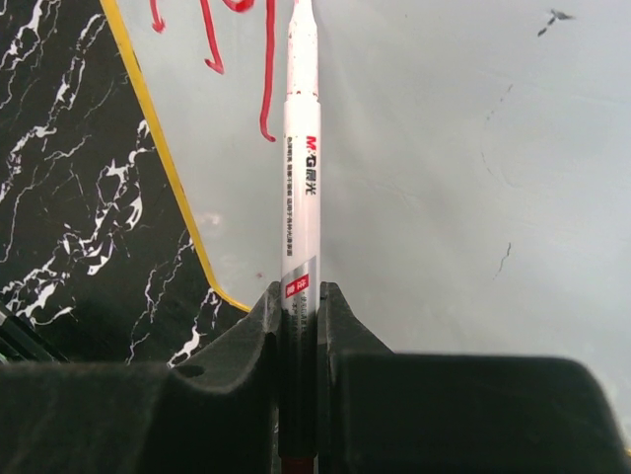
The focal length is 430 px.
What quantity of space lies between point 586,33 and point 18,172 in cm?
42.6

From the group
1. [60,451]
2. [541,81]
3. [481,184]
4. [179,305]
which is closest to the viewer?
[60,451]

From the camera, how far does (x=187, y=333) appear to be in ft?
1.105

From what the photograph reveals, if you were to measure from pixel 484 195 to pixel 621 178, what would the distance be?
0.040 metres

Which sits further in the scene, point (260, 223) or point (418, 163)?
point (260, 223)

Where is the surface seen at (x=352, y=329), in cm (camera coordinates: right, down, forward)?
(0.8, 2.1, 9.7)

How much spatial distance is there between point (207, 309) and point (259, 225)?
0.148 meters

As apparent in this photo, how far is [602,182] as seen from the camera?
0.127 metres

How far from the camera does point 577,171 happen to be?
0.418 ft

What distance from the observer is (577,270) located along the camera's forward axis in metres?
0.157

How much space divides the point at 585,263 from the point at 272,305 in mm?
117

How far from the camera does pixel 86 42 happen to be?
1.205 ft

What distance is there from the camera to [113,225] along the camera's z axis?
1.164 ft

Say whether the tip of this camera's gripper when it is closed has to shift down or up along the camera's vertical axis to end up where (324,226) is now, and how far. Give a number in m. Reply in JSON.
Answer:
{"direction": "up", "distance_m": 0.024}

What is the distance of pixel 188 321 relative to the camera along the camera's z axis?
1.106ft

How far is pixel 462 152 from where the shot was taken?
137 mm

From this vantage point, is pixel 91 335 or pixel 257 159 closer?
pixel 257 159

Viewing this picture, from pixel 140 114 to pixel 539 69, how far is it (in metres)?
0.322

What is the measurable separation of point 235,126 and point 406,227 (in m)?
0.079

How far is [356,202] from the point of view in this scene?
6.83 inches

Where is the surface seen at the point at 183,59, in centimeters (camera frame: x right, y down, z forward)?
(-4.6, -6.2, 15.1)

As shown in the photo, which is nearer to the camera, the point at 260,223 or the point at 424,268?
the point at 424,268

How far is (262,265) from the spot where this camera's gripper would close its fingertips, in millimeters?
95

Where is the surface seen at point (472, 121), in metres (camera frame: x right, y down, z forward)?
(0.048, -0.035, 0.128)

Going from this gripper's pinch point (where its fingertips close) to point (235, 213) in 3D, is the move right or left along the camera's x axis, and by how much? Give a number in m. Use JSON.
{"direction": "left", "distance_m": 0.036}

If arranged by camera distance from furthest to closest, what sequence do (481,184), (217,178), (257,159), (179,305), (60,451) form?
(179,305)
(217,178)
(257,159)
(481,184)
(60,451)

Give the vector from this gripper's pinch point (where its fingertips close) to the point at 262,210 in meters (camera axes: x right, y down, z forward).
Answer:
(-0.021, -0.031, 0.053)
